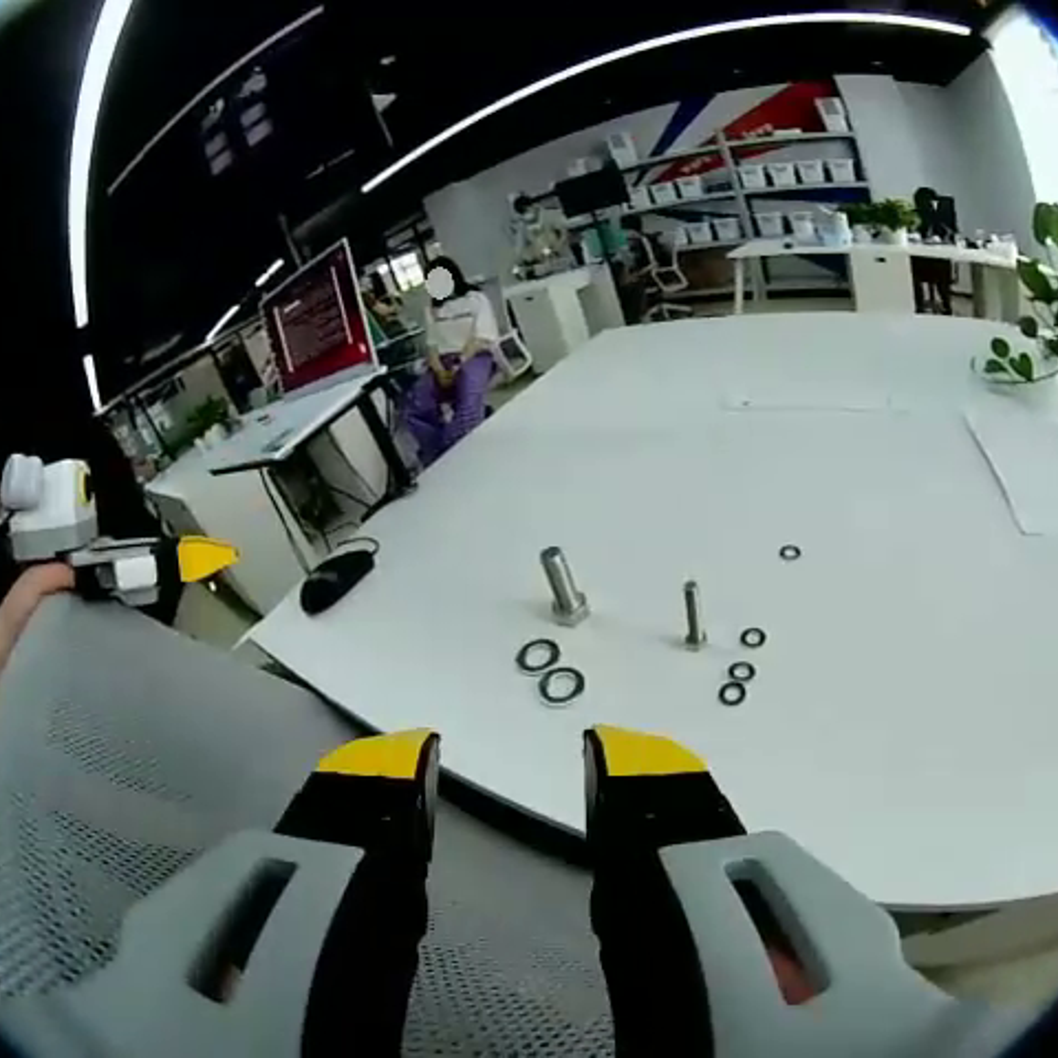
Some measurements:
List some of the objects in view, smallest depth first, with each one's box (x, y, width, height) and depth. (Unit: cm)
1. large silver bolt: [683, 580, 25, 70]; 31.0 cm
2. large silver bolt: [540, 547, 49, 79]; 37.8 cm
3. black computer mouse: [300, 551, 75, 64]; 55.3 cm
4. computer monitor: [262, 240, 115, 155]; 78.6 cm
5. computer monitor: [553, 165, 77, 53]; 324.0 cm
6. white storage bin: [754, 212, 31, 26]; 355.9 cm

